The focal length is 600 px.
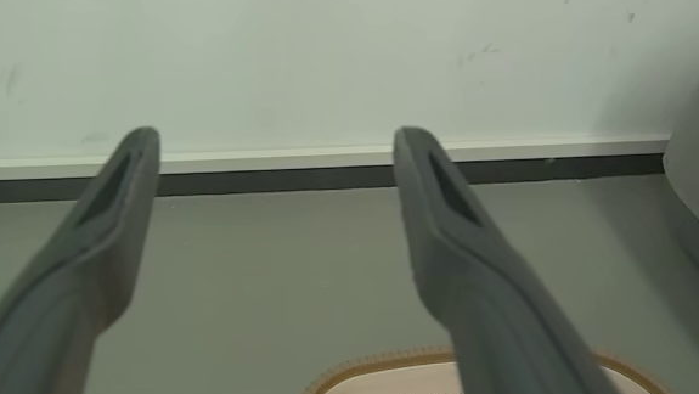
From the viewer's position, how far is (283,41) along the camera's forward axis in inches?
26.62

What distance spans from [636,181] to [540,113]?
0.197 meters

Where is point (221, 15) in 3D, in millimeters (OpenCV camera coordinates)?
(-142, -205, 640)

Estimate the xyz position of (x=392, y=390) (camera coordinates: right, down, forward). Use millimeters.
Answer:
(33, 153, 498)

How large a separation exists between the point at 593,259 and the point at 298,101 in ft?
1.355

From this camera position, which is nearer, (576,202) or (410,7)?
(410,7)

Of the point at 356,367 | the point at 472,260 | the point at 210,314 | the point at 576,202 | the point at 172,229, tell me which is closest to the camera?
the point at 472,260

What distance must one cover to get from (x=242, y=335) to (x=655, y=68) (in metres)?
0.617

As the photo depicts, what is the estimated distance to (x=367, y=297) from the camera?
70.5cm

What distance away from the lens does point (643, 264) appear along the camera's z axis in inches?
30.76

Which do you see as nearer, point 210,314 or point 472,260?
point 472,260

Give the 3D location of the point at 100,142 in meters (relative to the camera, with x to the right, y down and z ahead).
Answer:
(-0.313, -0.067, 0.716)

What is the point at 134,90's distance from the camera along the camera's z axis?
67.9cm

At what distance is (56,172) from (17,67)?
0.147 meters

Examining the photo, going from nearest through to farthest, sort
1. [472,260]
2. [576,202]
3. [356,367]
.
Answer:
[472,260], [356,367], [576,202]

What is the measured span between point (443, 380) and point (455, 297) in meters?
0.432

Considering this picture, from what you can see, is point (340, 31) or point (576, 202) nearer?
point (340, 31)

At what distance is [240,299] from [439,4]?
41.0cm

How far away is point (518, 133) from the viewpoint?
0.825m

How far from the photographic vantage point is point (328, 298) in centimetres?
69.6

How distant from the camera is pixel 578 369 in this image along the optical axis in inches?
3.11

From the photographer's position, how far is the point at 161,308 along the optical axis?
657 millimetres

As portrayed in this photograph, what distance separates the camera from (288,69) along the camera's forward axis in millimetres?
701
